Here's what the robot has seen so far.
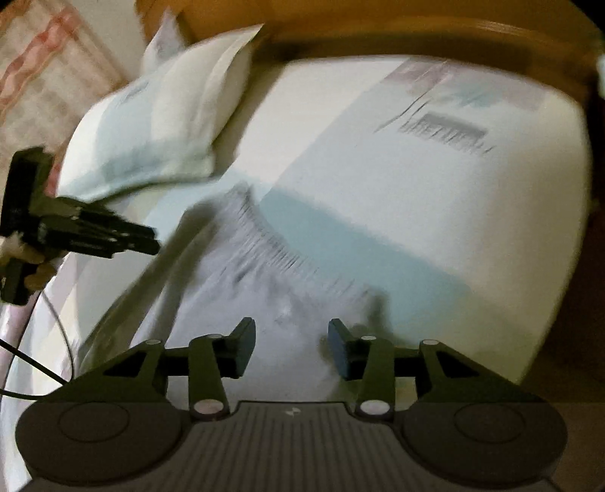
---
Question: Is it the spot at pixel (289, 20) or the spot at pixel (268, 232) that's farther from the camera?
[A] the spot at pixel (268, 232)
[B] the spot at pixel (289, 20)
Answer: B

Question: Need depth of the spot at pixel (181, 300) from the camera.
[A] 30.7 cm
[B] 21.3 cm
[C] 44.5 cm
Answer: A

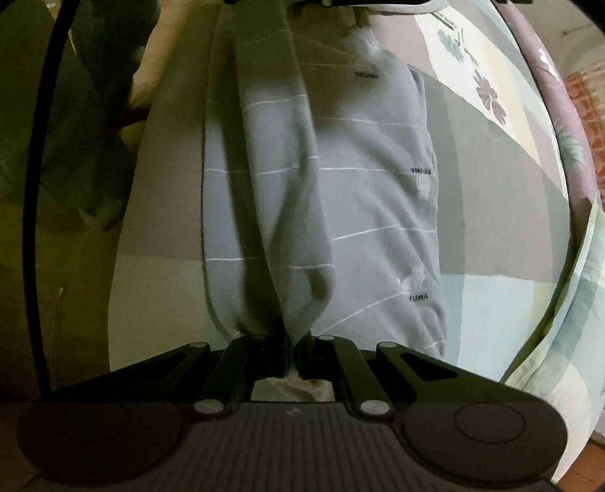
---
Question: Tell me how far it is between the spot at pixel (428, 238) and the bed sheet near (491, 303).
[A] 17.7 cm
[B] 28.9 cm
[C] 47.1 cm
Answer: A

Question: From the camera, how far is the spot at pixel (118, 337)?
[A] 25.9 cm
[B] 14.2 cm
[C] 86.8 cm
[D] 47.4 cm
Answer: B

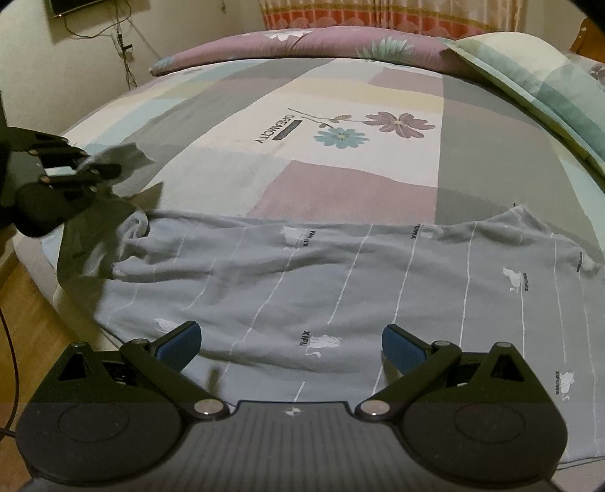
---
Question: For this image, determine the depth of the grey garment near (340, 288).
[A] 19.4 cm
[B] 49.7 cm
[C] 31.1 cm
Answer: A

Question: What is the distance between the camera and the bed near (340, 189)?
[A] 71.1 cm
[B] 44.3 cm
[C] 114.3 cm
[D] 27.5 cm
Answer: D

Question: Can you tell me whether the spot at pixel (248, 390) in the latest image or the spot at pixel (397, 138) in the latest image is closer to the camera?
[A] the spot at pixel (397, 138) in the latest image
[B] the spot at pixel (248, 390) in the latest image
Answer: B

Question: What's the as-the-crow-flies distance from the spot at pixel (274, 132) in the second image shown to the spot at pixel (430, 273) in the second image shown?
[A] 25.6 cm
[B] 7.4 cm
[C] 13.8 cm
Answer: C

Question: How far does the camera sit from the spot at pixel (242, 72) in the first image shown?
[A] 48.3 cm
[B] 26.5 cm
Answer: A

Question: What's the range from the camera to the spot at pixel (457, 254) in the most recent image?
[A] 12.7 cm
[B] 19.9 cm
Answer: B

